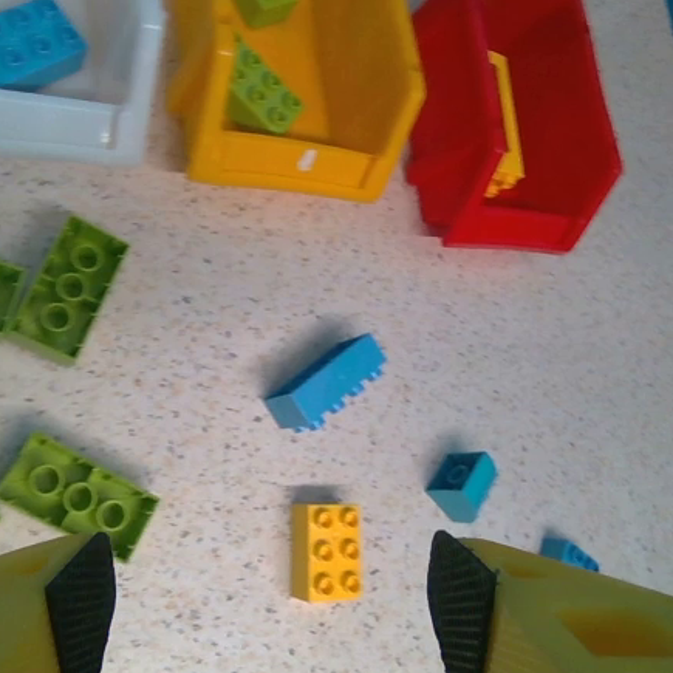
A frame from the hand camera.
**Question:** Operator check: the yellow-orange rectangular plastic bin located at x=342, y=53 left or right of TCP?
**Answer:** Right, I think.

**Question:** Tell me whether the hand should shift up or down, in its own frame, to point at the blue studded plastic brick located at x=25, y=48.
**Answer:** It's up.

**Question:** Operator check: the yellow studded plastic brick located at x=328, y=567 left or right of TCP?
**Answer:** Right, I think.

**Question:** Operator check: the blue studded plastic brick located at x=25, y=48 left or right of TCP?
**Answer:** Left, I think.

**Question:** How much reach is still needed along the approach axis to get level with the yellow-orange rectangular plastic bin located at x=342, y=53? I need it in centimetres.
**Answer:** Approx. 34.3cm.

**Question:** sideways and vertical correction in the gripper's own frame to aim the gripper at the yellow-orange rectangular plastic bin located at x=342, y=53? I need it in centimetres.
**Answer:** Move 4.0cm right and 6.6cm up.

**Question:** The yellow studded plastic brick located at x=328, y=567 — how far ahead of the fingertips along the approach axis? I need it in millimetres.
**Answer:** 154mm or so.

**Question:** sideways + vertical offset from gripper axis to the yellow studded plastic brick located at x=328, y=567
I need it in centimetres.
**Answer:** Go 2.9cm right and 16.6cm down.

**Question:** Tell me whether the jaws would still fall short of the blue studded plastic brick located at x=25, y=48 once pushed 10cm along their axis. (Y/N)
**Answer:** Y

